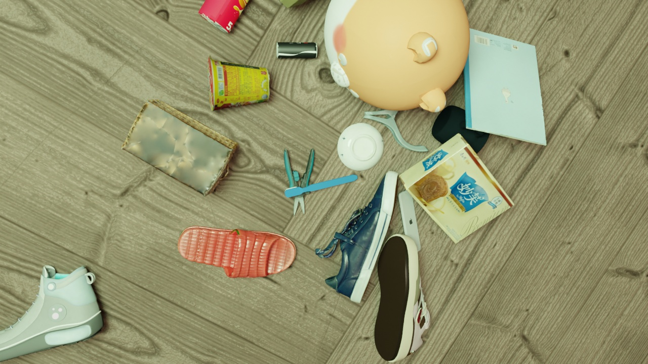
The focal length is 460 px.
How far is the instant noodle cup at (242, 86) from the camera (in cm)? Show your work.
Edges: (209, 82), (269, 82)
Physical span across the line of sight ≈ 11.9 cm
Apparent span = 269 − 209 = 60 px
Distance = focal length × physical span ÷ apparent span = 460 × 11.9 ÷ 60 = 91.2 cm
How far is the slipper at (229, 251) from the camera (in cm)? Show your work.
Edges: (178, 249), (295, 257)
Physical span across the line of sight ≈ 24.6 cm
Apparent span = √((295 − 178)² + (257 − 249)²) = 117 px
Distance = focal length × physical span ÷ apparent span = 460 × 24.6 ÷ 117 = 96.7 cm
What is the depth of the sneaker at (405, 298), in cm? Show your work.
Edges: (402, 234), (396, 361)
Physical span across the line of sight ≈ 28.4 cm
Apparent span = √((402 − 396)² + (361 − 234)²) = 127 px
Distance = focal length × physical span ÷ apparent span = 460 × 28.4 ÷ 127 = 102.9 cm
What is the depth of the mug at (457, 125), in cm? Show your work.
Edges: (437, 116), (483, 147)
Physical span across the line of sight ≈ 11.6 cm
Apparent span = √((483 − 437)² + (147 − 116)²) = 55 px
Distance = focal length × physical span ÷ apparent span = 460 × 11.6 ÷ 55 = 97.0 cm
